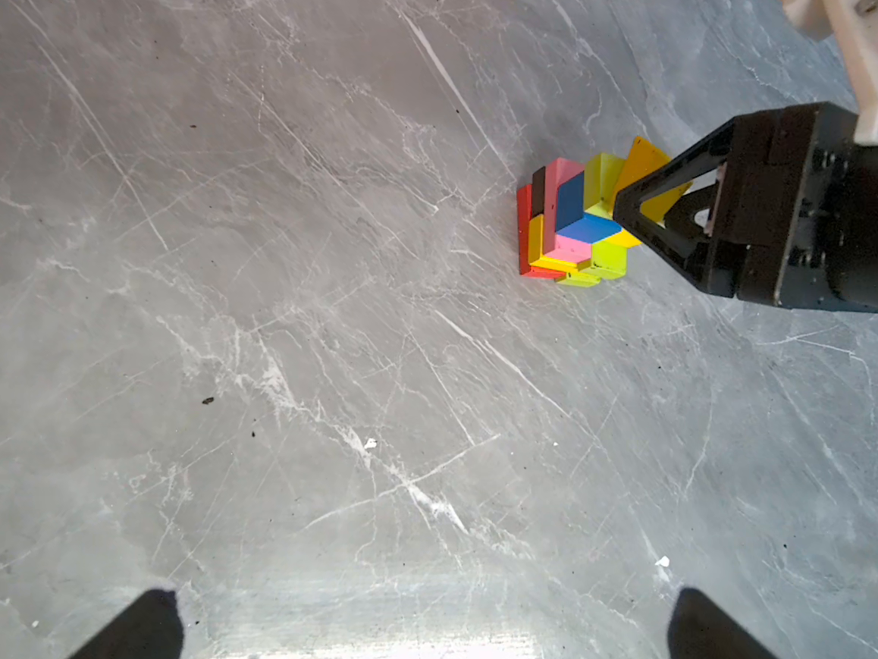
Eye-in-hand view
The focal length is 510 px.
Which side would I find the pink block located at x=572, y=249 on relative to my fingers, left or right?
Hmm, right.

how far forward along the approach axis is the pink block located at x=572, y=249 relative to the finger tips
I'd say 25.7 cm.

